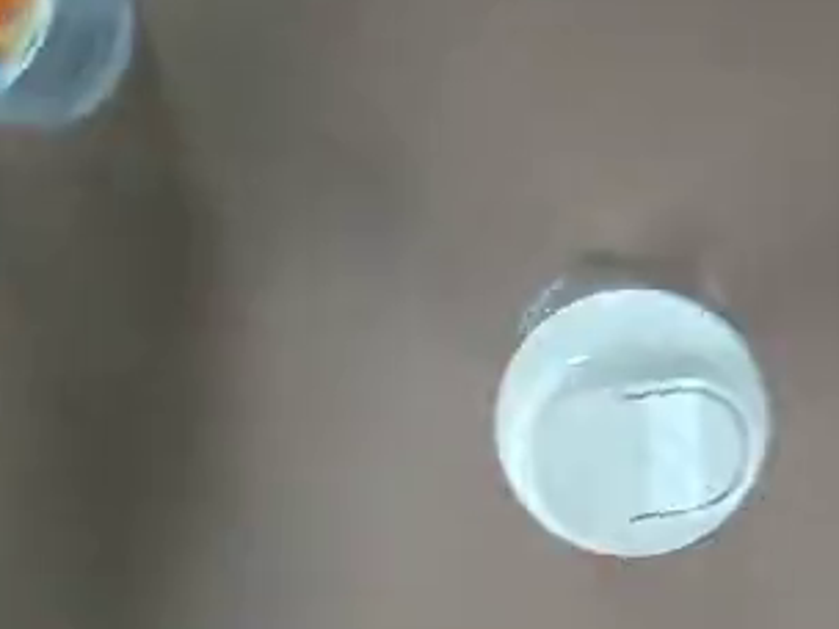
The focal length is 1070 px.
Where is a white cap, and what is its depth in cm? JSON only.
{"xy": [630, 423], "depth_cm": 20.2}
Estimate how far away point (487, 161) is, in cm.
44.7
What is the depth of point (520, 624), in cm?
46.7
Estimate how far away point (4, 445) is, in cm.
45.4
